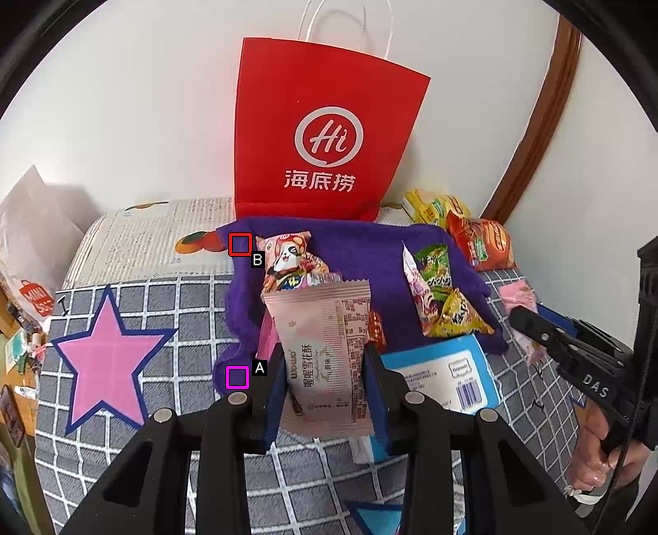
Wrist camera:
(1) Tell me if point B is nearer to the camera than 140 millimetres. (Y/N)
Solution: N
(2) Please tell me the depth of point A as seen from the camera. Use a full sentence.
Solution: From the lens, point A is about 202 millimetres away.
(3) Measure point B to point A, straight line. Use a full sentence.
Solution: The distance from point B to point A is 162 millimetres.
